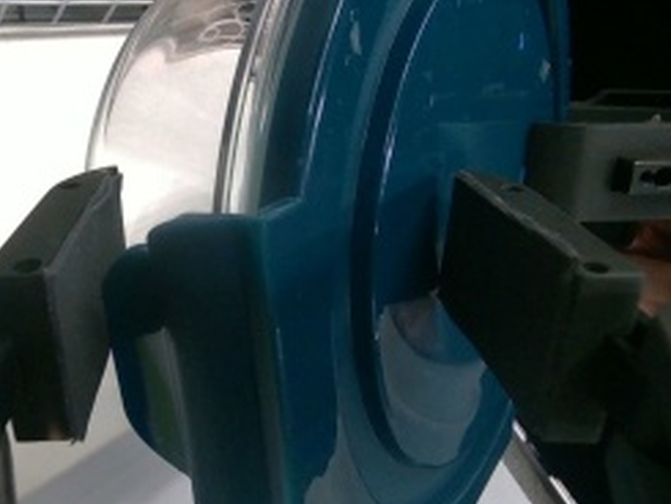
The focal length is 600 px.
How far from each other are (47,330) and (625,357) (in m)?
0.072

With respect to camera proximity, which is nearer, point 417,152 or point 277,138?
point 277,138

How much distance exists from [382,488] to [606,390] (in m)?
0.052

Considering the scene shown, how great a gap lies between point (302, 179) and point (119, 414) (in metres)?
0.329

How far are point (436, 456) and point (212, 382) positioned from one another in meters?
0.086

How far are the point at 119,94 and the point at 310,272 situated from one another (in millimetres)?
79

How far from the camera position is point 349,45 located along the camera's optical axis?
0.280 ft

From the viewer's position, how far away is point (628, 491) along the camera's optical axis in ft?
0.256

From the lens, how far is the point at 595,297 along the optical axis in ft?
0.264

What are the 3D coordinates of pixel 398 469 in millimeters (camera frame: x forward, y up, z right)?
(126, -44, 12)

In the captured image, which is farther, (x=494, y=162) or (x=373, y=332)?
(x=494, y=162)

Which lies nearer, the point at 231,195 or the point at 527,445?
the point at 231,195

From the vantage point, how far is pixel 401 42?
0.098 m

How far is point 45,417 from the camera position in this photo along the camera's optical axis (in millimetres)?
74

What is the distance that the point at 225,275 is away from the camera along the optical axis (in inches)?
2.96

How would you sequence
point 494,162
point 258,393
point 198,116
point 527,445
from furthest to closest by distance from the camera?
point 527,445 → point 494,162 → point 198,116 → point 258,393

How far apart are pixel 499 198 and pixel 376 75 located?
0.027m

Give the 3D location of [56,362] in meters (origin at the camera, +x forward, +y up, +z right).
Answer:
(0.071, -0.014, -0.035)

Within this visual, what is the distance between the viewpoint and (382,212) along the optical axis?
0.098 meters

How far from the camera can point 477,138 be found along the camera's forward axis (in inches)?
5.53

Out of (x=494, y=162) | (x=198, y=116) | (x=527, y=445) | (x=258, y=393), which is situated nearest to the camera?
(x=258, y=393)

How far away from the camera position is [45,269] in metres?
0.069

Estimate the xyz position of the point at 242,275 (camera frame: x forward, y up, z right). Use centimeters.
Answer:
(7.5, -0.3, -1.2)
